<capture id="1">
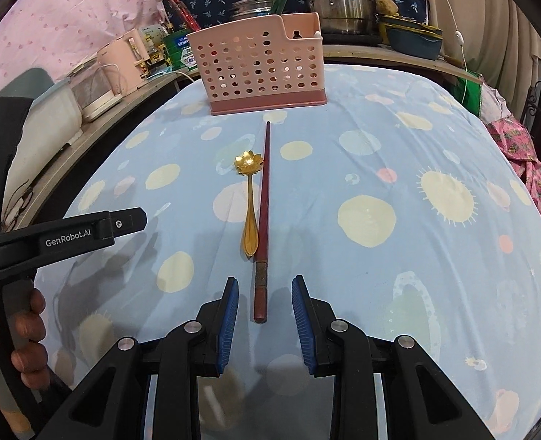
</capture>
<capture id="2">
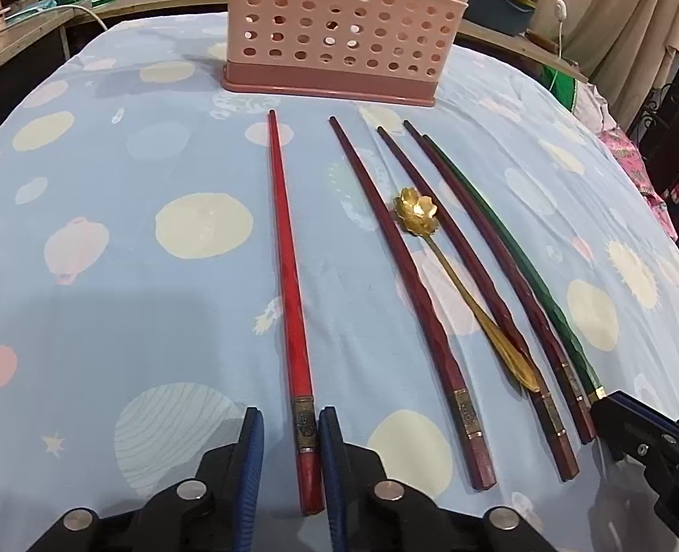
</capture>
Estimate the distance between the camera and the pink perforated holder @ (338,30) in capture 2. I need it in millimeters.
Relative to the camera, the pink perforated holder @ (338,30) in capture 2 sits at a depth of 239mm.
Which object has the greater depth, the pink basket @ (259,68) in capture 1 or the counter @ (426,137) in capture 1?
In terms of distance to the camera, between the pink basket @ (259,68) in capture 1 and the counter @ (426,137) in capture 1 the larger belongs to the pink basket.
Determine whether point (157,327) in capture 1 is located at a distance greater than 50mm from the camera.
Yep
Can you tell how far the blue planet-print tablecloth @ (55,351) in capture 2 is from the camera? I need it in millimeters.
The blue planet-print tablecloth @ (55,351) in capture 2 has a depth from the camera of 115mm.
